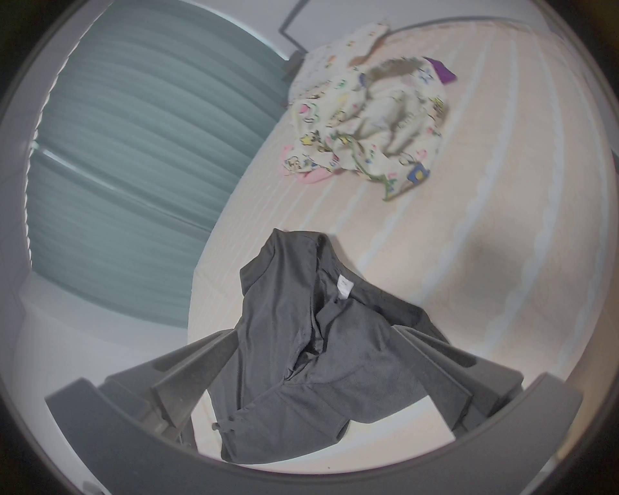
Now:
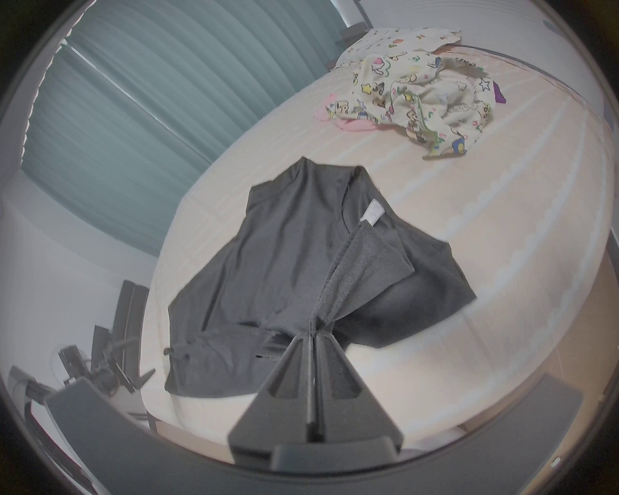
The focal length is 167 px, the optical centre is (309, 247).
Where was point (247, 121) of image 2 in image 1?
[230, 183]
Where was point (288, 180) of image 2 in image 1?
[268, 257]
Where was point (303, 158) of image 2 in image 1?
[275, 229]
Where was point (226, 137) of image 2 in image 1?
[217, 203]
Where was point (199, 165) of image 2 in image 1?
[200, 235]
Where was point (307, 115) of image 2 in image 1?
[273, 170]
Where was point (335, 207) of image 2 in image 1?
[312, 281]
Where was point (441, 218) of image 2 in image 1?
[415, 275]
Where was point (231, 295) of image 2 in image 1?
[252, 374]
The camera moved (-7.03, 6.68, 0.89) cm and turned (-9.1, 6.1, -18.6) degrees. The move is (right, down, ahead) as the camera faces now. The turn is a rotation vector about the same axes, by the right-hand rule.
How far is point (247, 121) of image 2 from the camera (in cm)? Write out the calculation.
Same point in image 1: (230, 183)
Lens distortion: too large to triangulate
Depth by eye: about 114.8 cm
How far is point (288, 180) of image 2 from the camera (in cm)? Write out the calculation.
Same point in image 1: (268, 257)
Lens distortion: small
Without the rotation = (268, 257) rotated by (9.1, -6.1, 18.6) degrees = (252, 214)
Disparity in x = 252 - 288 = -36 px
Pixels from centre = 252 - 309 = -57 px
Depth = (focal length * move right - pixels from centre * move ahead) / disparity = (167 * (-7.03) - (-57) * 0.89) / (-36) = (-1174.01 - (-50.73)) / (-36) = -1123.28 / (-36) = 31.2 cm
